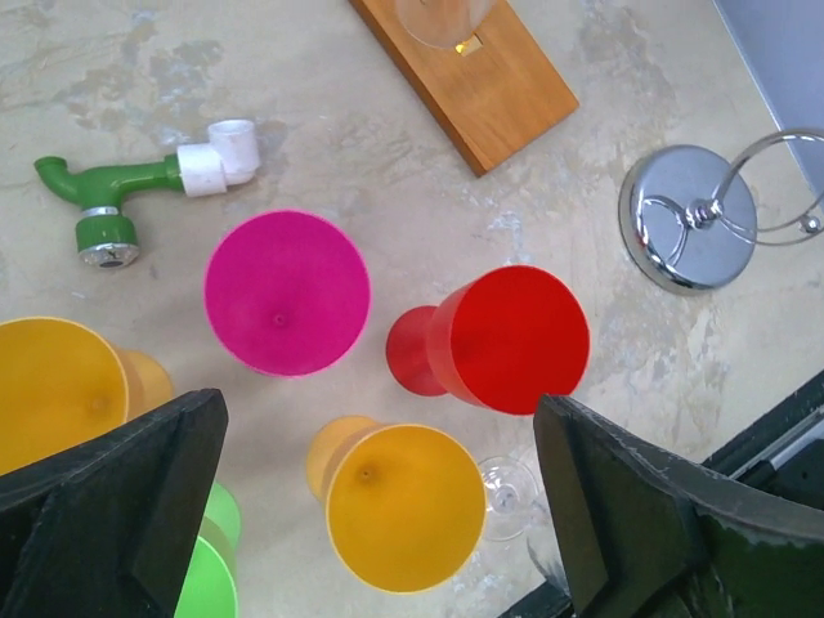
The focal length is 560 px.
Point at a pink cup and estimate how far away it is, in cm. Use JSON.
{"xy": [287, 295], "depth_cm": 36.8}
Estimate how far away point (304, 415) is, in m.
0.429
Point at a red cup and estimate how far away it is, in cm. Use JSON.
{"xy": [492, 348], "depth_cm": 37.4}
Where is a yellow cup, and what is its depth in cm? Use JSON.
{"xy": [36, 386], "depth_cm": 30.1}
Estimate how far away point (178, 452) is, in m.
0.116
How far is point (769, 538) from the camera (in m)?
0.056
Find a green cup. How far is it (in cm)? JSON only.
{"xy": [219, 569], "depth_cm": 25.6}
